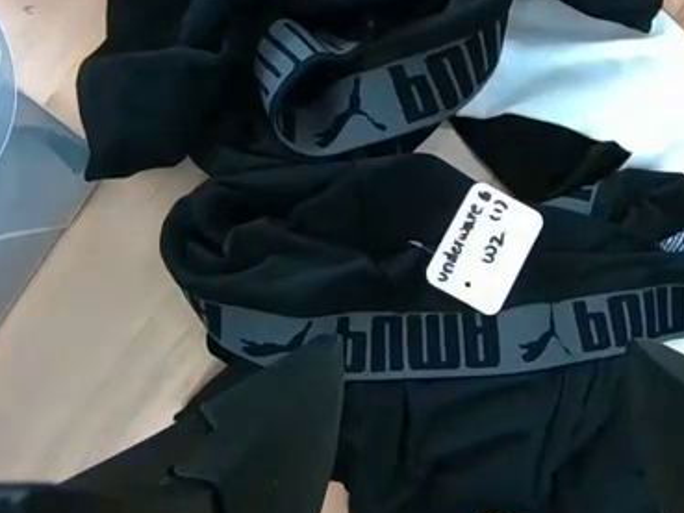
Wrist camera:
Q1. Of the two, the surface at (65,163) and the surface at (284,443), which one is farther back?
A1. The surface at (65,163)

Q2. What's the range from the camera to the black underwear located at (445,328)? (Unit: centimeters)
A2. About 25.6 cm

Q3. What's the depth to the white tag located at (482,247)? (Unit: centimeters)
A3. About 25.4 cm

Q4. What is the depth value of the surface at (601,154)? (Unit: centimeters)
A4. About 28.4 cm

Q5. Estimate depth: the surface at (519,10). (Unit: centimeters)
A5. About 26.0 cm

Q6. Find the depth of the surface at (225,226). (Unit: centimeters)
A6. About 25.6 cm

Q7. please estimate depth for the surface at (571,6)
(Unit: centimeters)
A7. About 25.5 cm

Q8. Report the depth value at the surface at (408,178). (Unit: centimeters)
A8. About 25.7 cm

